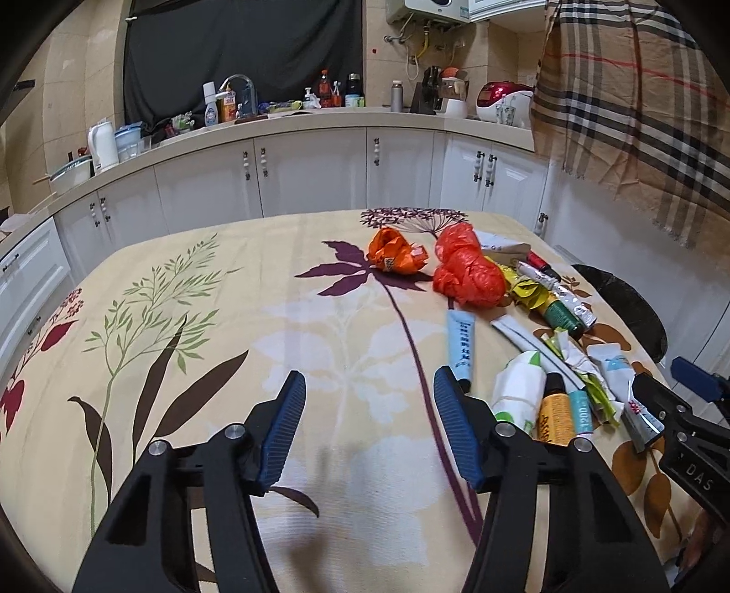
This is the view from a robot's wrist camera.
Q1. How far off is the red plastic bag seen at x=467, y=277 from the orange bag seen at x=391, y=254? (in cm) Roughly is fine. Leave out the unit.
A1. 8

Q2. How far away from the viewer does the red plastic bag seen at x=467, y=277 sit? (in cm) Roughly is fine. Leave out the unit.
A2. 22

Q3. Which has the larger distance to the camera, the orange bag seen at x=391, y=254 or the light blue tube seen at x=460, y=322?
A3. orange bag

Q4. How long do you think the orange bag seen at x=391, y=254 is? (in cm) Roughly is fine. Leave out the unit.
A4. 6

